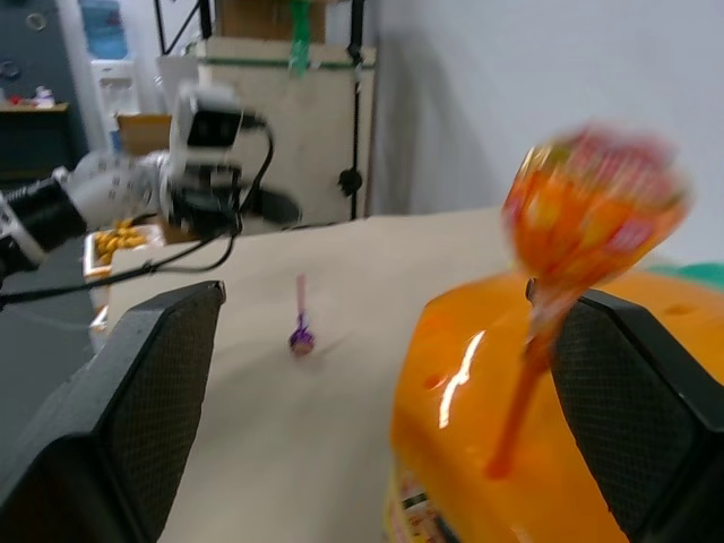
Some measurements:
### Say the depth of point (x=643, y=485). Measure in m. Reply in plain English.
Roughly 0.067m from the viewpoint.

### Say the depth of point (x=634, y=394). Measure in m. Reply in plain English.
Roughly 0.070m from the viewpoint.

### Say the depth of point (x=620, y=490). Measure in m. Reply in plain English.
Roughly 0.073m from the viewpoint.

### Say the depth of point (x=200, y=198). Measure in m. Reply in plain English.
Roughly 0.383m from the viewpoint.

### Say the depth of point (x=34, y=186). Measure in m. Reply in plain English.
Roughly 0.365m from the viewpoint.

